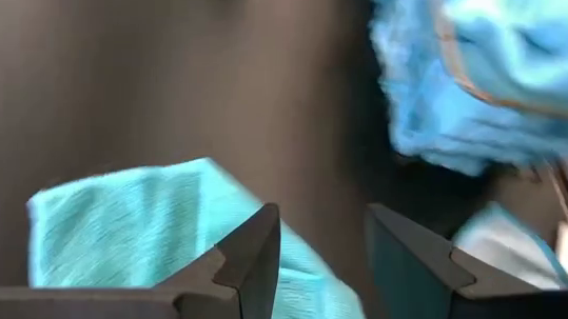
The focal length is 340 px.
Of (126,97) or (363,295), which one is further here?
(126,97)

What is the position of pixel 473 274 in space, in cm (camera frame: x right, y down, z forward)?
(3.5, 2.1, 6.2)

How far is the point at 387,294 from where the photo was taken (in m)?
0.088

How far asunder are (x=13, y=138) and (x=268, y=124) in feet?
0.596

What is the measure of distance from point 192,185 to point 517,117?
217mm

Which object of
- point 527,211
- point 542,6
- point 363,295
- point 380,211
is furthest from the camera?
point 527,211

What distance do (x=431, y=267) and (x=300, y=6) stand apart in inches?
13.63

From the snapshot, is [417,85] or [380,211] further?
[417,85]

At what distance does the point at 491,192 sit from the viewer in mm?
307

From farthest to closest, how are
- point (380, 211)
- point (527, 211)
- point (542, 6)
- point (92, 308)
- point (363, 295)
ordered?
1. point (527, 211)
2. point (363, 295)
3. point (542, 6)
4. point (380, 211)
5. point (92, 308)

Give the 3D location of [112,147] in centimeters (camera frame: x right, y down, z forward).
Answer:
(-12.5, -0.9, 25.0)

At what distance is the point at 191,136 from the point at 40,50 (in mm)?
139

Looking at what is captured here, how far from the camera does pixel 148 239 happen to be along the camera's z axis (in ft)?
0.727

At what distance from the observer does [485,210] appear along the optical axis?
29.8cm

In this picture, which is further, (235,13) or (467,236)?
(235,13)

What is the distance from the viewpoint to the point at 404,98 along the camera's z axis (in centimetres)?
27.6

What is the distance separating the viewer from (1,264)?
0.205 m

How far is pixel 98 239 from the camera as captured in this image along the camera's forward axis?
21.7 cm

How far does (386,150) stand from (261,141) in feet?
0.366

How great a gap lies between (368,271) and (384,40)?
222 millimetres

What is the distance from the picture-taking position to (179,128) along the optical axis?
0.268 m

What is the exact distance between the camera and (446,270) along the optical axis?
6.3cm

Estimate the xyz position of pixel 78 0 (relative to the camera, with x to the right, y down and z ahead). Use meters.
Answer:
(-0.180, -0.140, 0.301)
